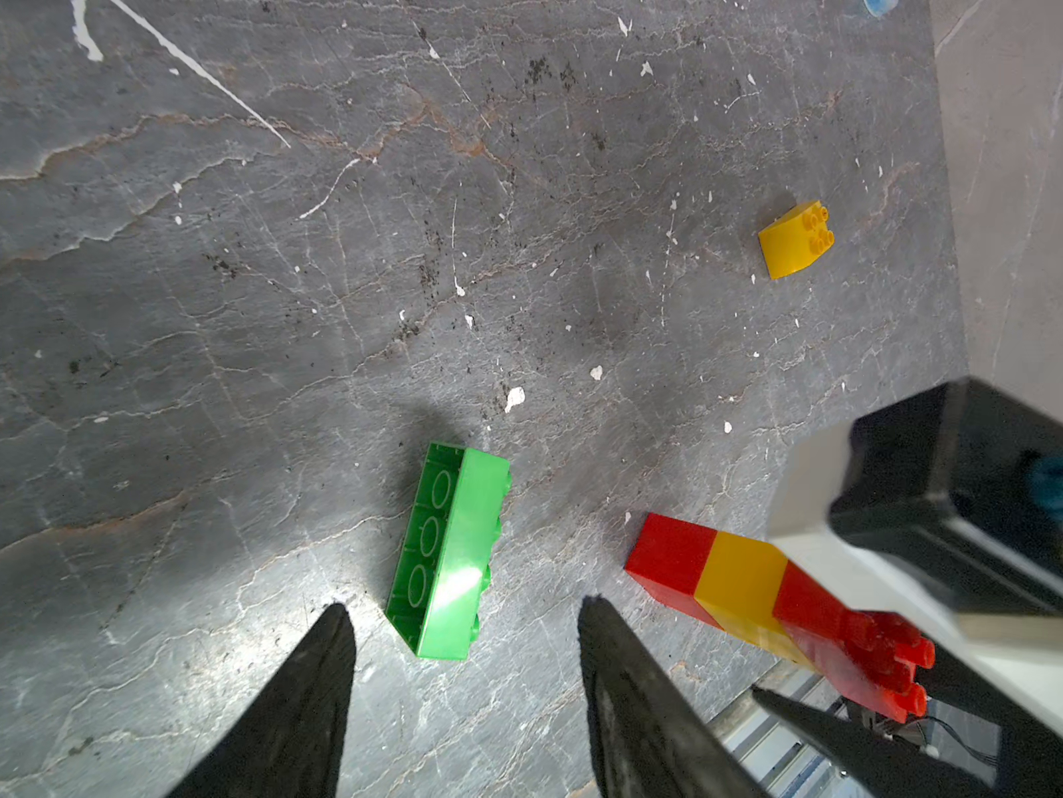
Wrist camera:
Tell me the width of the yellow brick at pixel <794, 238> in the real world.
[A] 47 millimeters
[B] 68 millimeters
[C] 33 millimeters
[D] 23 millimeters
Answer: [A]
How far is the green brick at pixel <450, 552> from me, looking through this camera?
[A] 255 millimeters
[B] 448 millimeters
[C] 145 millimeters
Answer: [C]
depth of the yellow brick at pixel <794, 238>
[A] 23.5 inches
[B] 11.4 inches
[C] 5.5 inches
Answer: [B]
